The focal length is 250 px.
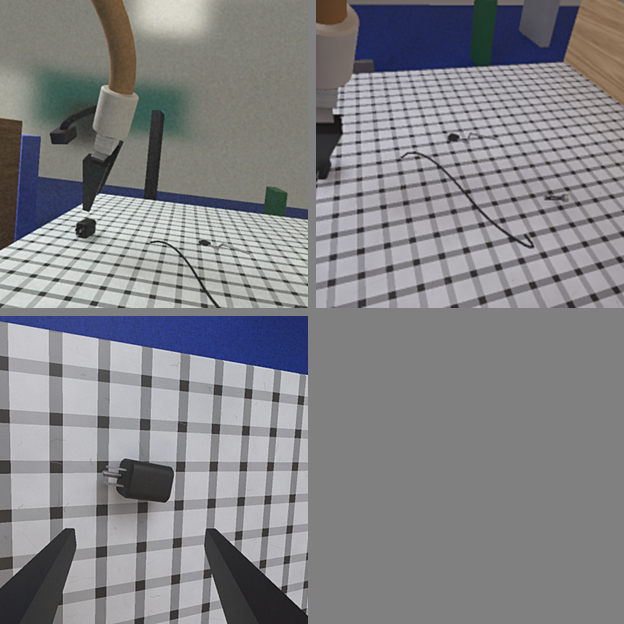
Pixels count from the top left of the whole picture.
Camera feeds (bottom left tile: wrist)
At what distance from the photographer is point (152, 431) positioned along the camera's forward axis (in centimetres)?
22.4

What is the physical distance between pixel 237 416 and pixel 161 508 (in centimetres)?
12.3

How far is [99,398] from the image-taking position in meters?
0.20

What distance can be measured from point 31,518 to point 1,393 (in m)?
0.10

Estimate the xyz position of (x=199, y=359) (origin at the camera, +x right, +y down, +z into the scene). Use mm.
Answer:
(42, -103, 235)

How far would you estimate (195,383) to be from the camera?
0.24 metres

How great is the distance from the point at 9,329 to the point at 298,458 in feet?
1.02

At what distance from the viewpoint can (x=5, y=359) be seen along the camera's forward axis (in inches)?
6.81

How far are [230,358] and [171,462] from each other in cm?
108.7

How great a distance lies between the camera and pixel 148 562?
235 mm

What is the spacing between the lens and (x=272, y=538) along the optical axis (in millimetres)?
296

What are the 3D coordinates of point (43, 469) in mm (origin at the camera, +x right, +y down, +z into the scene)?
(-87, -1, 190)

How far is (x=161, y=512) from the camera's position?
23.5 cm

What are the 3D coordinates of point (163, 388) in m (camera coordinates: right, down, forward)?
(0.009, -0.073, 0.224)

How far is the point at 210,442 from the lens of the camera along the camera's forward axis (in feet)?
0.82

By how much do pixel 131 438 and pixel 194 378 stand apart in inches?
3.29

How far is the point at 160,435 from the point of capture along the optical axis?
227mm
